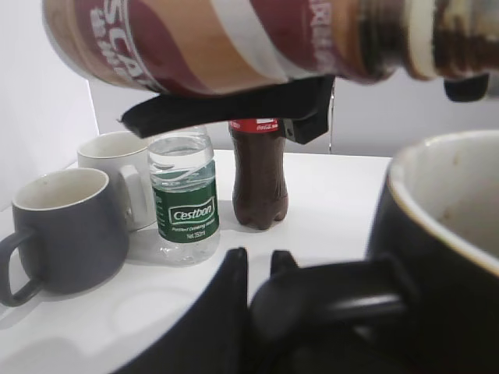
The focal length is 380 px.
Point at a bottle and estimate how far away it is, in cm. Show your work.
Position in the image: (181, 155)
Opposite edges: (155, 200), (216, 193)
Apparent span = sqrt((216 - 155)^2 + (200 - 193)^2) = 61 px
Physical span ≈ 5.6 cm
Distance from the camera = focal length * physical span / apparent span = 380 * 5.6 / 61 = 34.9 cm
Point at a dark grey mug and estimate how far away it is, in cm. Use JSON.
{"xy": [70, 237], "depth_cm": 31.2}
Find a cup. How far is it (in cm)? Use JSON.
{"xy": [422, 296], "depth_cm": 6.7}
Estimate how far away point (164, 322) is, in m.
0.303
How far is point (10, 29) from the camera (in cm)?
47.8
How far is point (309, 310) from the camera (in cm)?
6.7
